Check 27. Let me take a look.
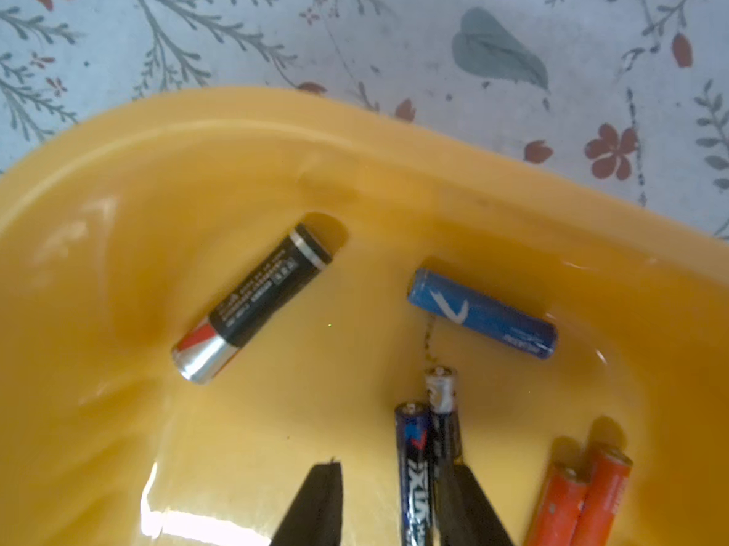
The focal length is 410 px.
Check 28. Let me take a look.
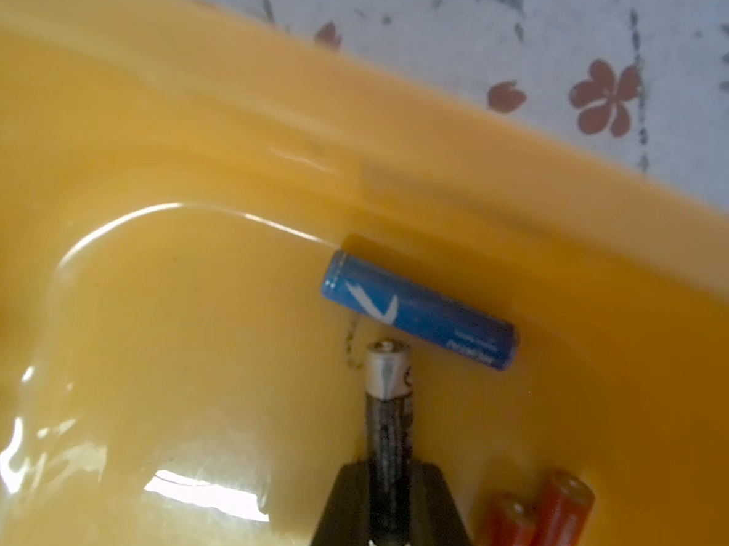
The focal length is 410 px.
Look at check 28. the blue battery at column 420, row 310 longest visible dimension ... 4 cm
